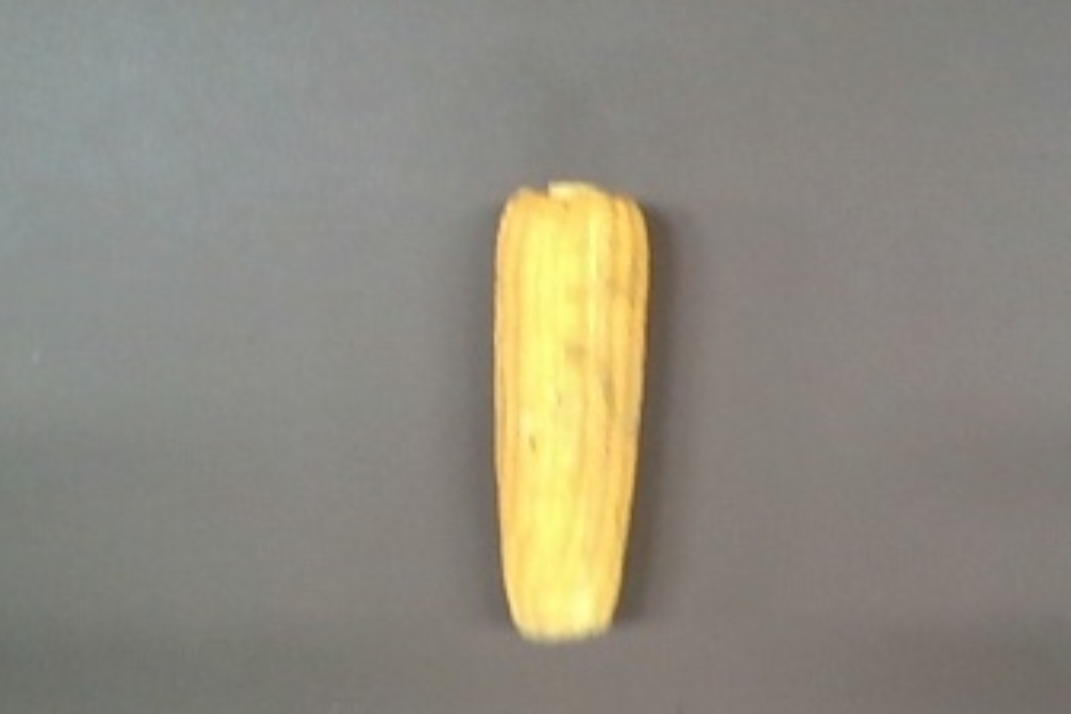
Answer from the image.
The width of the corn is 1.9 in.
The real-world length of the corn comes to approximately 6.1 in.
